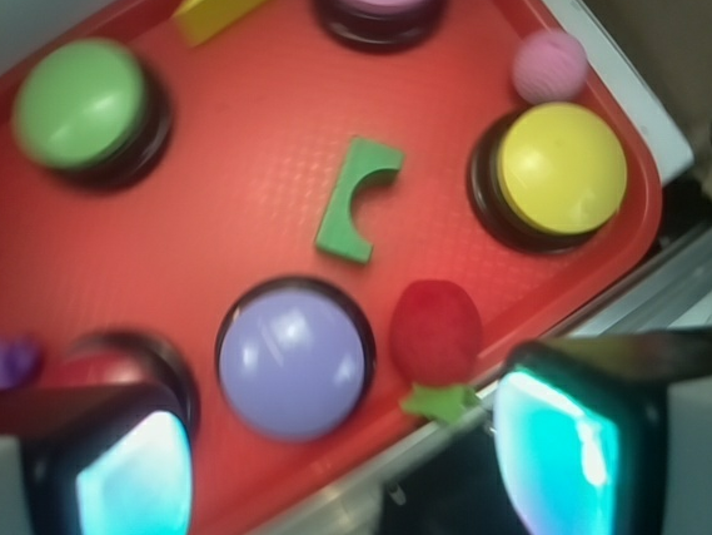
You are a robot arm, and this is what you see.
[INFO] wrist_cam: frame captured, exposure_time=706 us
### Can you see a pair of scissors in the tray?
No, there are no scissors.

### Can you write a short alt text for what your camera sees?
Colourful round buttons and small toy-like objects sit in a red tray beneath a gripper with glowing fingertips.

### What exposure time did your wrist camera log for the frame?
706 us

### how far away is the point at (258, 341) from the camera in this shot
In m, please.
~0.198 metres

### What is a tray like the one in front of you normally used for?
Holding or carrying items

